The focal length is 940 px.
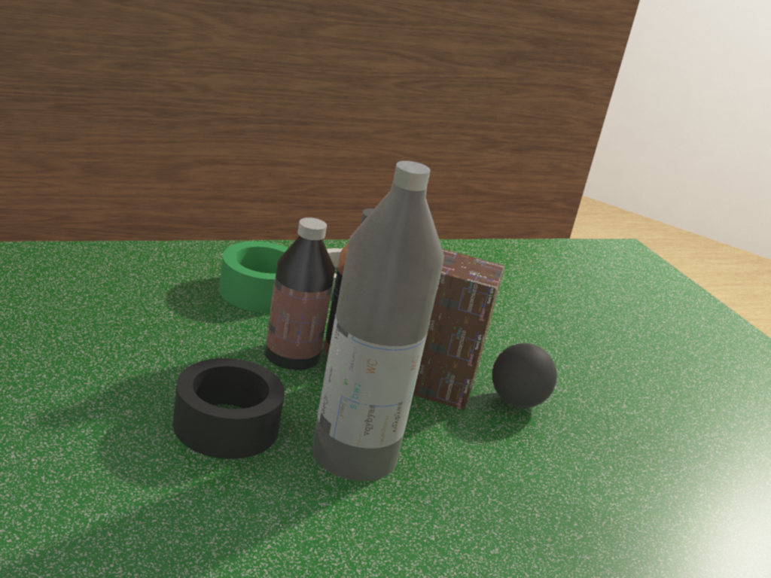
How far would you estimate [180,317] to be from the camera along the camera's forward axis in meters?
1.131

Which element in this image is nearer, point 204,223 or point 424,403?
point 424,403

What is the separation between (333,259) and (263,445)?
0.446 m

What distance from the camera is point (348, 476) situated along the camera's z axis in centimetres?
91.5

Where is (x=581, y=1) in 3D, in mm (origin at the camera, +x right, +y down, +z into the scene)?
(334, -489, 1600)

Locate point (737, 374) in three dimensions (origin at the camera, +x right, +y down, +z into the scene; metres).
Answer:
(0.473, 0.115, 1.262)

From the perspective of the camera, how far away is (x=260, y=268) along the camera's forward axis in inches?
49.22

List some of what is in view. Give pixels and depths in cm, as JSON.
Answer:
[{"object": "ball", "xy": [524, 375], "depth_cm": 104.5}]

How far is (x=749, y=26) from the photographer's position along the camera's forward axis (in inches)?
150.56

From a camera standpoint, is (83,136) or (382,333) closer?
(382,333)

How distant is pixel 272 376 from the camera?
3.170ft

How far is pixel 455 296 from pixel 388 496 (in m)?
0.229

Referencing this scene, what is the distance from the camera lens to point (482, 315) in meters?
1.010

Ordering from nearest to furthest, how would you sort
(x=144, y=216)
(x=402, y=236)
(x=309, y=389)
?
(x=402, y=236)
(x=309, y=389)
(x=144, y=216)

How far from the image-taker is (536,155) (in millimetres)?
1720

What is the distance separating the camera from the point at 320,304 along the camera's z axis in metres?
1.045

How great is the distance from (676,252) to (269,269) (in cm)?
303.4

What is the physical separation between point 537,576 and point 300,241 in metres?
0.426
